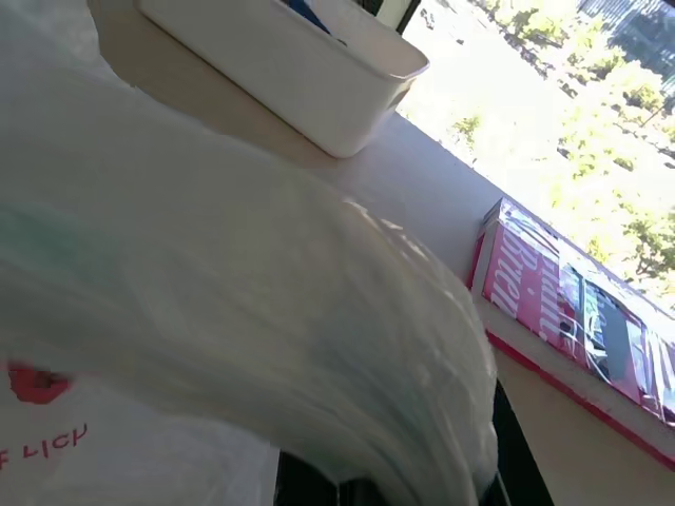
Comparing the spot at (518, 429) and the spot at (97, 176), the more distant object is the spot at (97, 176).
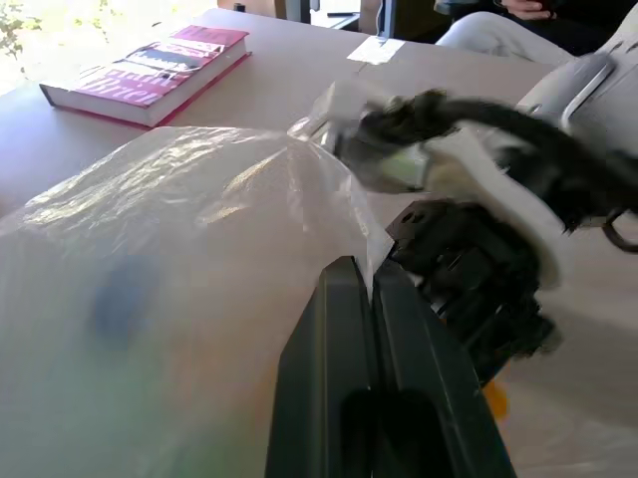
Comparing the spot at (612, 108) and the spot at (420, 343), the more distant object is the spot at (612, 108).
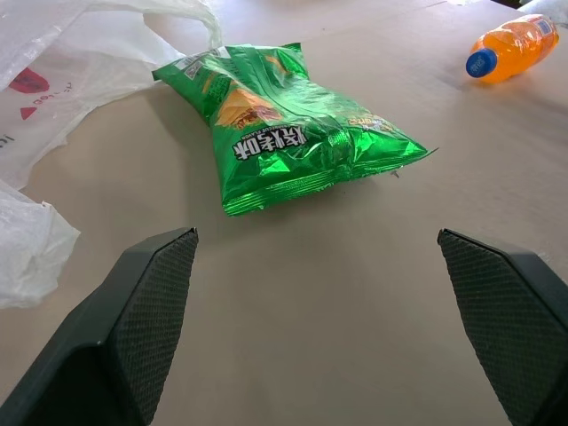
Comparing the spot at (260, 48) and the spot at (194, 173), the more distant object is the spot at (260, 48).
